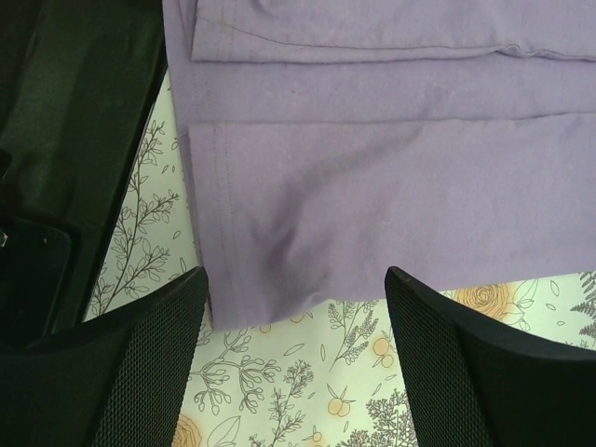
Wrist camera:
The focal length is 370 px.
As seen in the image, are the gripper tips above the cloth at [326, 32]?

No.

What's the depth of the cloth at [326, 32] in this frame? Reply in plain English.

Depth: 21.5cm.

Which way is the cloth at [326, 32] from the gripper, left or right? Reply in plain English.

Right for the cloth at [326, 32].

